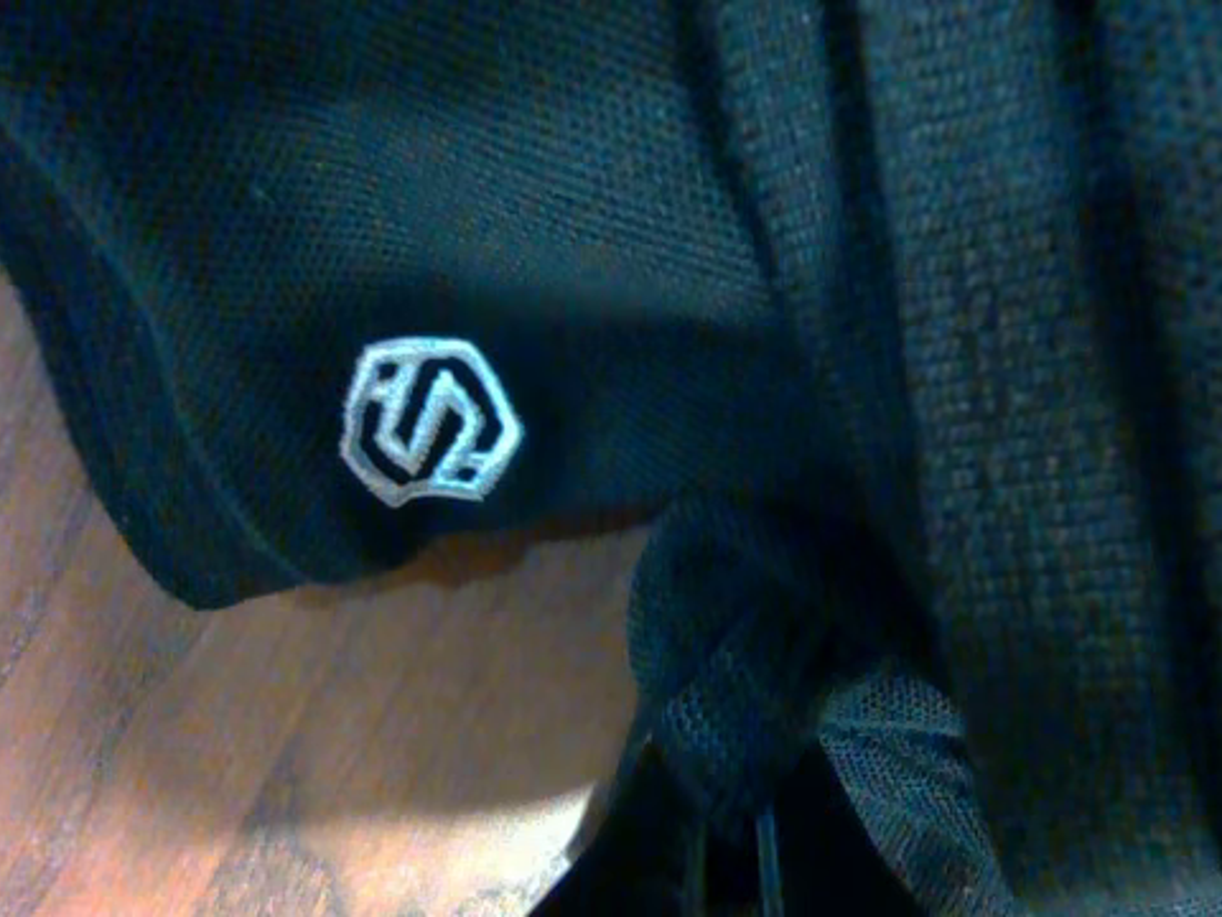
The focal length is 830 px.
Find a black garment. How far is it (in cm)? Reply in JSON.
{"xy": [1039, 289], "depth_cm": 5.5}
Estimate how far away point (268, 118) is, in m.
0.070
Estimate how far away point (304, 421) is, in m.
0.078
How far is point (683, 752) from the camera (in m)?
0.071
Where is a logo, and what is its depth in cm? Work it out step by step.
Position in the image: (428, 424)
Endpoints: (345, 425), (516, 414)
Span in the image = sqrt((516 - 345)^2 + (425 - 414)^2) = 171 px
True span ≈ 1.6 cm
Depth = focal length * true span / span in the image = 830 * 1.6 / 171 = 7.8 cm
